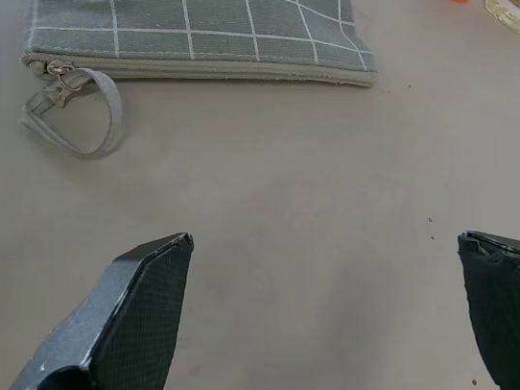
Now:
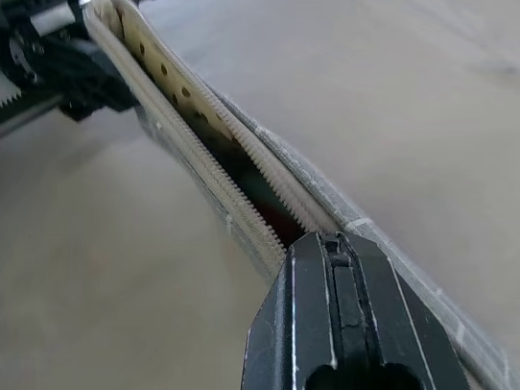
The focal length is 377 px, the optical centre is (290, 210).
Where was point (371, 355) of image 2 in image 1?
on the gripper
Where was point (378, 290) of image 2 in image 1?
on the gripper
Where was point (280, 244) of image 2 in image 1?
on the gripper
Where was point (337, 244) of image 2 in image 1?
on the gripper
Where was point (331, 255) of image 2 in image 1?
on the gripper
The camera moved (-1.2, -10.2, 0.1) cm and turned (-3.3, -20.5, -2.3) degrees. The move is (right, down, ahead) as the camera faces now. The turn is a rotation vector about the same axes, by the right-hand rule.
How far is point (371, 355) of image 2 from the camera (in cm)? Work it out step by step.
In image 1: it moves with the camera, so can't triangulate
Depth ≈ 5.8 cm
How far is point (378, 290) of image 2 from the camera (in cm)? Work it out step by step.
In image 1: it moves with the camera, so can't triangulate
Depth ≈ 6.7 cm
